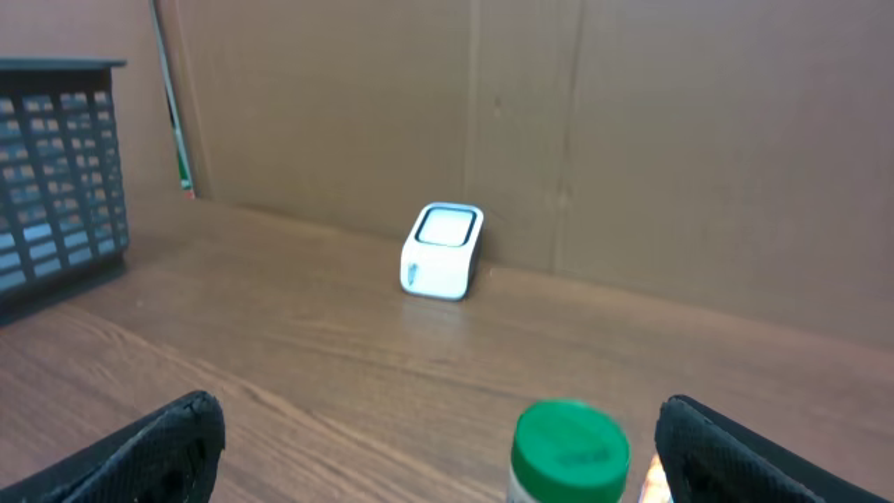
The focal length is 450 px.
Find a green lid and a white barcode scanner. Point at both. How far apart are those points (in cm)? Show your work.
Green lid: pixel (569, 446), depth ≈ 25.7 cm
White barcode scanner: pixel (442, 246), depth ≈ 57.3 cm
Difference across the image ≈ 13.7 cm
Depth difference = 57.3 − 25.7 = 31.6 cm
Straight-line distance = √(difference across the image² + depth difference²) = √(13.7² + 31.6²) = 34.4 cm
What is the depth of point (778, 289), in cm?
52.4
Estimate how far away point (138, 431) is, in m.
0.072
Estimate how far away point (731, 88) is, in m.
0.484
